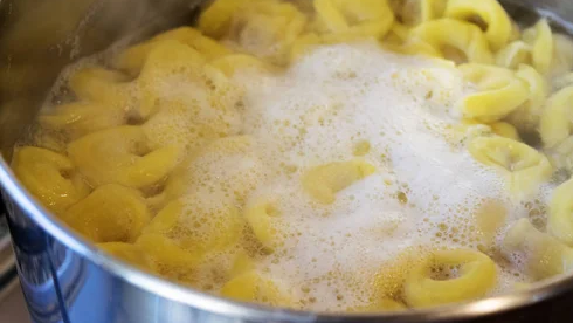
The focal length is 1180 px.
Estimate the physical length of the curled pasta ring at 175,35 from the picture. [centimeters] Roughly is fine. Approximately 4 centimeters.
